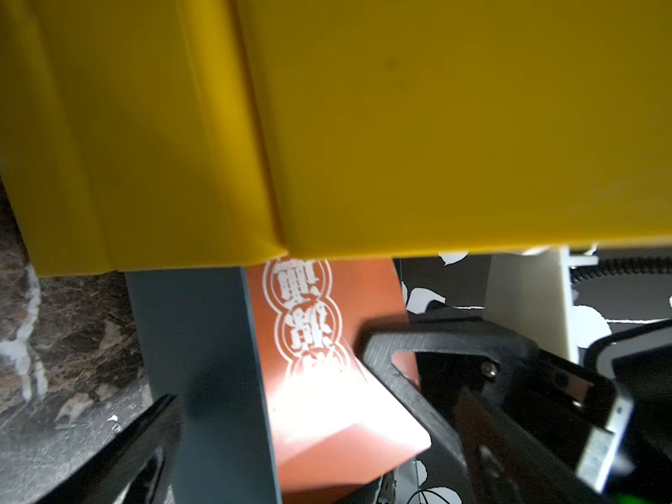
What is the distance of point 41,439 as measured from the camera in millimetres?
131

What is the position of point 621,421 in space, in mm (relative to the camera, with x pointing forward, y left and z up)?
(113, -104, -58)

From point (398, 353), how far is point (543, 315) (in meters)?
0.07

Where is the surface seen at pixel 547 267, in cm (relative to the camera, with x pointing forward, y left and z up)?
(14.2, -9.9, -0.7)

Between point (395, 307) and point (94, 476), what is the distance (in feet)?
0.35

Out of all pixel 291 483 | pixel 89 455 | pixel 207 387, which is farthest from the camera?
pixel 89 455

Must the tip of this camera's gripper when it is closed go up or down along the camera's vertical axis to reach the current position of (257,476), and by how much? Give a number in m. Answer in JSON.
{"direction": "down", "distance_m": 0.018}

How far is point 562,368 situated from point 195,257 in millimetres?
150

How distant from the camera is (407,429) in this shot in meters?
0.14

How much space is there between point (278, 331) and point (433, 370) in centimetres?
7.9

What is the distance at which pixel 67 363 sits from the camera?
0.14 meters

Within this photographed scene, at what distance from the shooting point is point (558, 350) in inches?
5.31

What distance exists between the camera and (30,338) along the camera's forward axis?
0.13m

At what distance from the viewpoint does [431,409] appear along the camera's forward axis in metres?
0.12

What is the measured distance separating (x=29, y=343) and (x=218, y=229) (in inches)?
5.84

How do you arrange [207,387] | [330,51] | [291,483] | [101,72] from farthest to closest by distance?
[291,483] > [207,387] > [101,72] > [330,51]

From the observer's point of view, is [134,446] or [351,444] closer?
[134,446]

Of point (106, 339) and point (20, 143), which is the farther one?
point (106, 339)

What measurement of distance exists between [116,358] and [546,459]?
203mm

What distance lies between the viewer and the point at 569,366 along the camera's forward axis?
12.7 cm

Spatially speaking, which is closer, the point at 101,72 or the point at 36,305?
the point at 101,72

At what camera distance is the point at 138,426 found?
0.07 meters

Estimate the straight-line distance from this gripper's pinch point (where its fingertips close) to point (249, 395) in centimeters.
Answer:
2.5

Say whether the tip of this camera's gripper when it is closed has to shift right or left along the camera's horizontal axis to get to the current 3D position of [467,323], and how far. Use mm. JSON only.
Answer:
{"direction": "right", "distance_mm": 66}

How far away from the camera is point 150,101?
0.06 metres

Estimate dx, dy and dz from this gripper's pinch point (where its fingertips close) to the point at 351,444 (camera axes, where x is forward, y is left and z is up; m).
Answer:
(0.028, -0.013, -0.029)

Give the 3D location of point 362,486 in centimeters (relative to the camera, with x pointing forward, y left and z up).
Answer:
(13.2, -1.1, -10.0)
